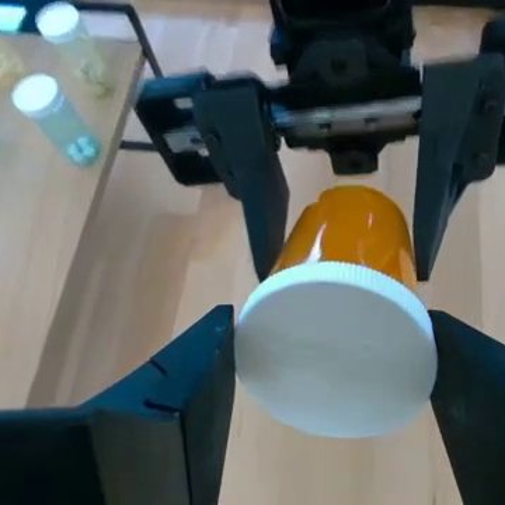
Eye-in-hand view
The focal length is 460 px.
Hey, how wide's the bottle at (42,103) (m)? roughly 0.024 m
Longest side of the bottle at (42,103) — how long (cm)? roughly 6.4 cm
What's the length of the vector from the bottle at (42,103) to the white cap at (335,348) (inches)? roughly 9.9 in
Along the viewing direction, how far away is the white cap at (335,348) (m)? roughly 0.098 m
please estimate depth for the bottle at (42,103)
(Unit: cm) roughly 26.2 cm
